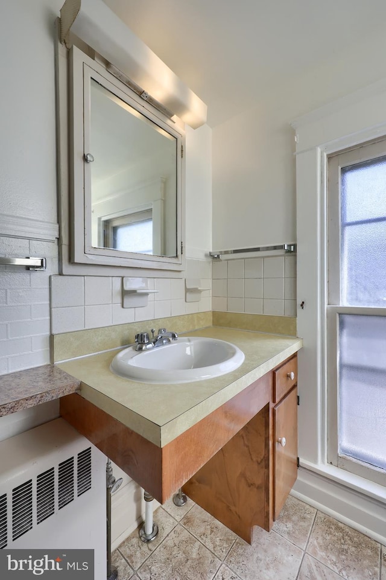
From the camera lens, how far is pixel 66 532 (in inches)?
28.6

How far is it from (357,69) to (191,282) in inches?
50.0

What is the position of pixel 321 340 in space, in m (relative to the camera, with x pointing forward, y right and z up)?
(1.20, 0.64, -0.25)

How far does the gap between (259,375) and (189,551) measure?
852mm

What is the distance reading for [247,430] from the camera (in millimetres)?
1012

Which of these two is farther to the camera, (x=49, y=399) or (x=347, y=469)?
(x=347, y=469)

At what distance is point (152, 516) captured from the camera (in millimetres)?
1140

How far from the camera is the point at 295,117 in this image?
4.11ft

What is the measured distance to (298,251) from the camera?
124 centimetres

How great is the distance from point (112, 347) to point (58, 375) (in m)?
0.27

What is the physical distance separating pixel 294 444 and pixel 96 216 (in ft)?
4.62

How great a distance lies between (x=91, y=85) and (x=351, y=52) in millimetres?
1180

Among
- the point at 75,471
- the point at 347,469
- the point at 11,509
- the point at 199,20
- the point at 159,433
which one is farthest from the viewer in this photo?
the point at 347,469

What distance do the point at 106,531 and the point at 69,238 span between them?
106cm

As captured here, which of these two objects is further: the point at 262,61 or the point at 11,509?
the point at 262,61

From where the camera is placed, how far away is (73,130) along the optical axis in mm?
861

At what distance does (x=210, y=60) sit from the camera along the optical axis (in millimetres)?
1150

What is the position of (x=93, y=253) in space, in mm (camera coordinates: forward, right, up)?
(923, -383, 140)

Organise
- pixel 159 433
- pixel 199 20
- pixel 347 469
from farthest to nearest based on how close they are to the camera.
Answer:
pixel 347 469
pixel 199 20
pixel 159 433

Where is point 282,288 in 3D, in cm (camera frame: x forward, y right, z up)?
(131, 49, 1)

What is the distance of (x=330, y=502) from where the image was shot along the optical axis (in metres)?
1.15

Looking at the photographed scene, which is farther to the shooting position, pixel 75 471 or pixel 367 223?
pixel 367 223

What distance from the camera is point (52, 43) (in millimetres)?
836
